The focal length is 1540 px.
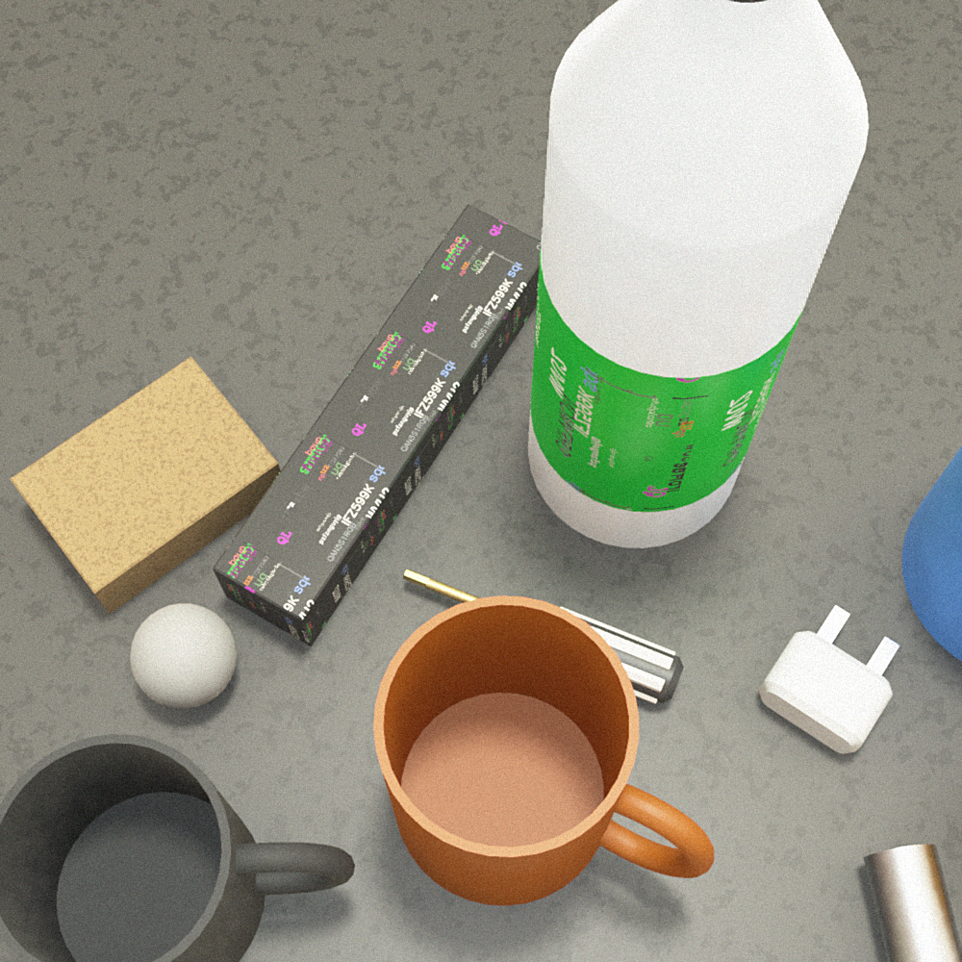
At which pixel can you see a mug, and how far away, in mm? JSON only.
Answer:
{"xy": [139, 860], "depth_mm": 574}

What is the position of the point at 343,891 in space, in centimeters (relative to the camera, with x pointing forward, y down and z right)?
(57.3, 15.3, -5.1)

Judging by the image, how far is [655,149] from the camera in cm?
39.7

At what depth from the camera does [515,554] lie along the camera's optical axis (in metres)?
0.624

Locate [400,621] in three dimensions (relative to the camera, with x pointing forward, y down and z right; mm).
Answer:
(613, 56, -32)

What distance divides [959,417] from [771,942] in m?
0.232

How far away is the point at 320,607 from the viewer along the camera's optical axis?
0.592m

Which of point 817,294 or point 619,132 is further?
point 817,294

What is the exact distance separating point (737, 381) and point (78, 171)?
34.9cm

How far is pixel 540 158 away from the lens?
2.288 ft

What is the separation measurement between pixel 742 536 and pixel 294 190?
252mm

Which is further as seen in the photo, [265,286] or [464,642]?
[265,286]

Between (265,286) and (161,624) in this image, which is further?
(265,286)

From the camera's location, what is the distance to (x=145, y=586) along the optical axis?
61.6cm

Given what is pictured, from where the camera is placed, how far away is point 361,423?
0.607 meters

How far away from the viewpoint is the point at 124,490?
60.5 centimetres

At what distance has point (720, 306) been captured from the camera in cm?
44.1

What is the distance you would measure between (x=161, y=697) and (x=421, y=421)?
145 mm
